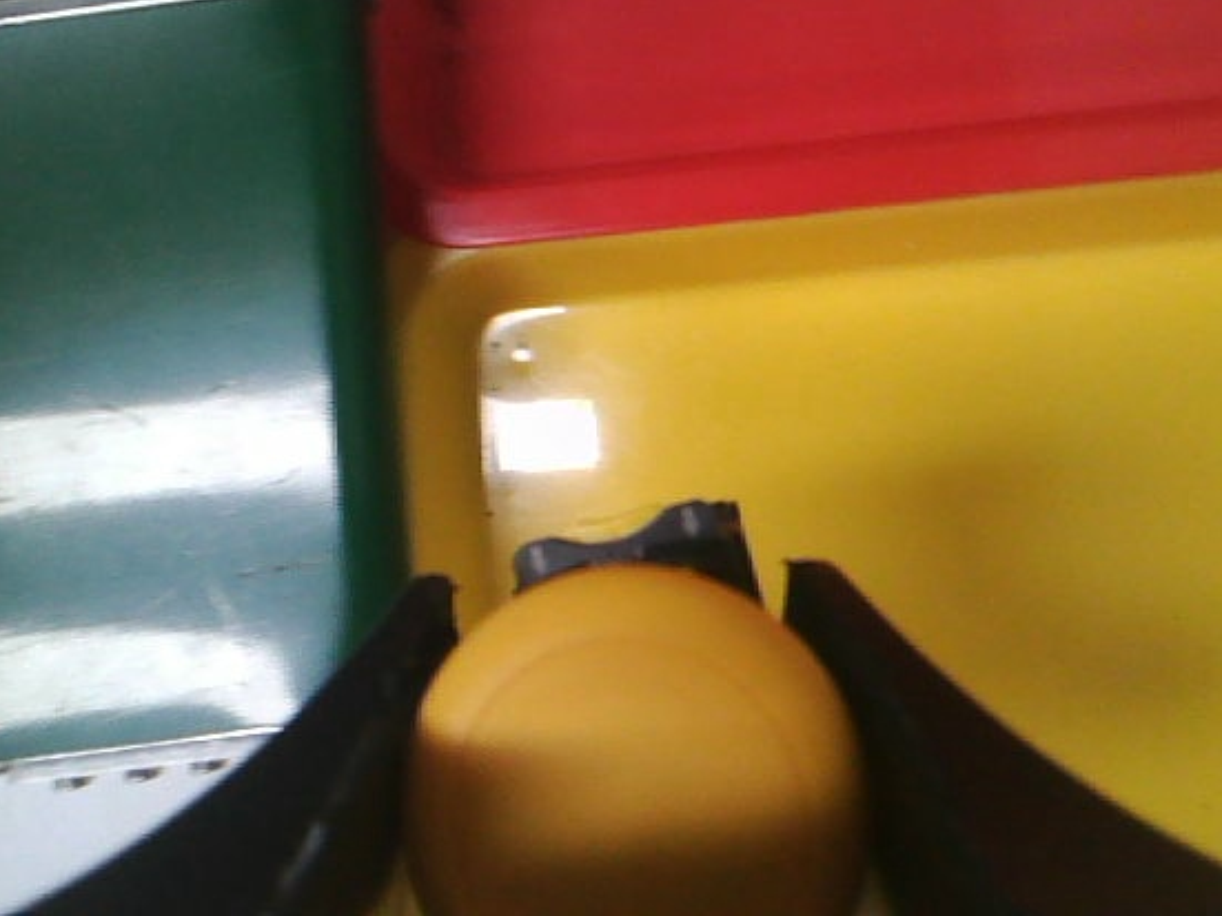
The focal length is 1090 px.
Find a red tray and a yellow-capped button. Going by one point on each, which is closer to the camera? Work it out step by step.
Red tray: at (868, 29), depth ≈ 29.1 cm
Yellow-capped button: at (639, 748), depth ≈ 8.1 cm
Depths: 8.1 < 29.1
Closer to the camera: yellow-capped button
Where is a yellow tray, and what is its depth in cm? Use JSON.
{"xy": [1021, 473], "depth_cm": 28.1}
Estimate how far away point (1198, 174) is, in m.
0.253
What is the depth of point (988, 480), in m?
0.281
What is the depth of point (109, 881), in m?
0.066
